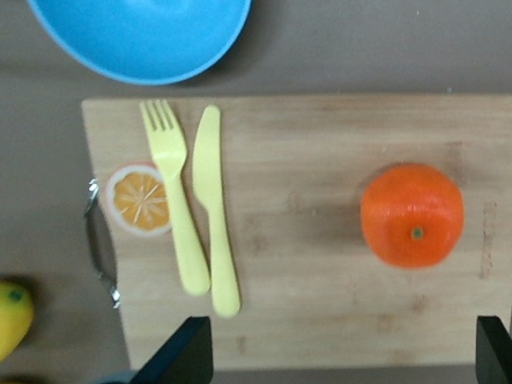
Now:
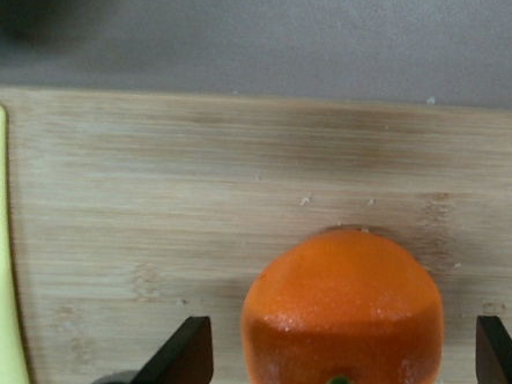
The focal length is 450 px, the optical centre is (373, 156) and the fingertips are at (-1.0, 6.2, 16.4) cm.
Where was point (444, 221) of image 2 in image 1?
[460, 157]
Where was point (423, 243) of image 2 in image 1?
[449, 170]
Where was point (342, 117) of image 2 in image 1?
[401, 103]
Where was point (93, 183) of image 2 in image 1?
[265, 148]
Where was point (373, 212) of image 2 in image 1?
[421, 154]
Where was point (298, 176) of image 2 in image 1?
[379, 137]
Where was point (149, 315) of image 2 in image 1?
[297, 220]
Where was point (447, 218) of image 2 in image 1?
[462, 155]
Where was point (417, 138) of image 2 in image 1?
[443, 112]
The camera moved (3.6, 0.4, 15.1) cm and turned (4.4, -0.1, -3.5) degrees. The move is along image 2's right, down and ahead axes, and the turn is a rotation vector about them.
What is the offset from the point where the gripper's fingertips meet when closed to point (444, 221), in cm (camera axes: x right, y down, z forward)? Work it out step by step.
Same point in image 1: (460, 157)
Lens distortion: small
Corrected for the turn = (460, 157) rotated by (-4.4, 0.1, 3.5) degrees = (460, 197)
Shift in y = 197 − 221 = -24 px
Pixels from centre = 197 − 156 = 41 px
Depth = (focal length × move down − pixels from centre × move ahead) ÷ shift = (450 × 0.4 − 41 × 15.1) ÷ (-24) = (180 − 619.1) ÷ (-24) = -439.1 ÷ (-24) = 18.3 cm
Right of the camera = (x − centre x) × depth ÷ focal length = (444 − 373) × 18.3 ÷ 450 = 2.9 cm
Down from the camera = (y − centre y) × depth ÷ focal length = (221 − 156) × 18.3 ÷ 450 = 2.6 cm
Offset = (right, down, depth) − fingertips = (2.9, 2.6, 18.3) − (-1.0, 6.2, 16.4) = (3.9, -3.6, 1.9) cm
Is that point where the fingertips would close? no
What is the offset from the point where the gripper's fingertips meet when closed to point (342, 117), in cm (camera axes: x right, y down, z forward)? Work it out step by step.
Same point in image 1: (401, 103)
Lens distortion: small
Corrected for the turn = (401, 103) rotated by (-4.4, 0.1, 3.5) degrees = (404, 140)
Shift in x = 404 − 342 = 62 px
Pixels from centre = 404 − 373 = 31 px
Depth = (focal length × move right − pixels from centre × move ahead) ÷ shift = (450 × 3.6 − 31 × 15.1) ÷ 62 = (1620 − 468.1) ÷ 62 = 1151.9 ÷ 62 = 18.6 cm
Right of the camera = (x − centre x) × depth ÷ focal length = (342 − 373) × 18.6 ÷ 450 = -1.3 cm
Down from the camera = (y − centre y) × depth ÷ focal length = (117 − 156) × 18.6 ÷ 450 = -1.6 cm
Offset = (right, down, depth) − fingertips = (-1.3, -1.6, 18.6) − (-1.0, 6.2, 16.4) = (-0.3, -7.8, 2.2) cm
Is that point where the fingertips would close? no
